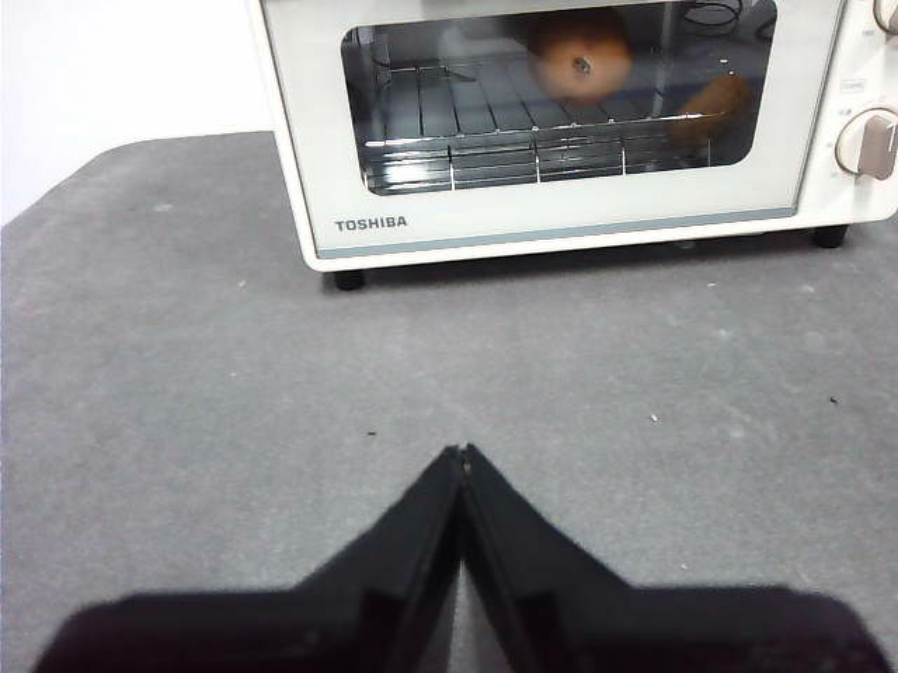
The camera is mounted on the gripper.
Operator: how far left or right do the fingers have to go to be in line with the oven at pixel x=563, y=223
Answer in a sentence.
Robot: The horizontal offset in the image from the tool tip to the oven at pixel x=563, y=223 is 6.1 centimetres right.
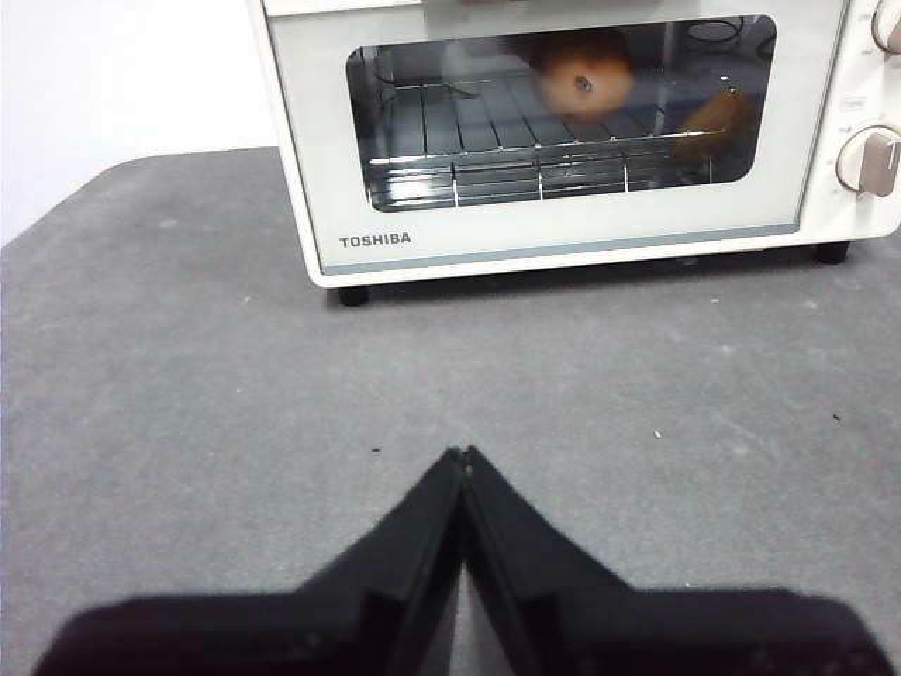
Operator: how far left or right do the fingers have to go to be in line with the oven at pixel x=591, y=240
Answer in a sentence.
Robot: The horizontal offset in the image from the tool tip to the oven at pixel x=591, y=240 is 7.8 centimetres right.
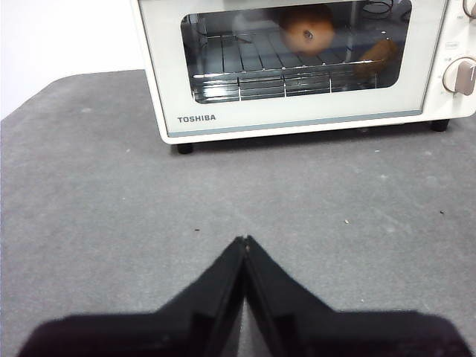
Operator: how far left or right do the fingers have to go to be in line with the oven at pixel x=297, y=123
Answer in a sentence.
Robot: The horizontal offset in the image from the tool tip to the oven at pixel x=297, y=123 is 6.0 centimetres right.
